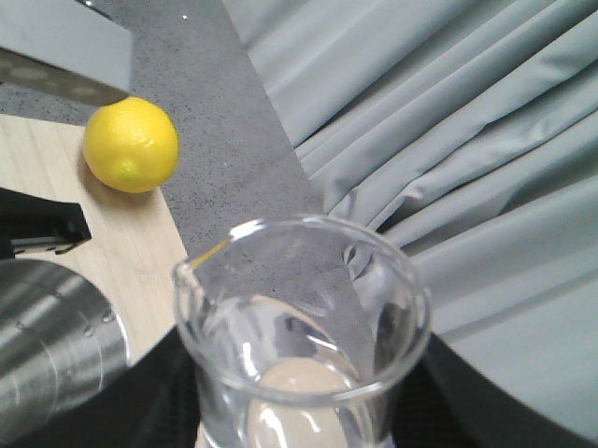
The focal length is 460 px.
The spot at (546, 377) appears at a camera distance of 55.7 centimetres.
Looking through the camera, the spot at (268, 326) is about 14.1 centimetres away.
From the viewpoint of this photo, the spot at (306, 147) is 71.8 centimetres away.
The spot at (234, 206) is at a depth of 51.3 centimetres.
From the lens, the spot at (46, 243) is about 19.8 centimetres away.
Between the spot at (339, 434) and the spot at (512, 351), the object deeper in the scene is the spot at (512, 351).
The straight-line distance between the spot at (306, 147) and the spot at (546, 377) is 44.6 centimetres.
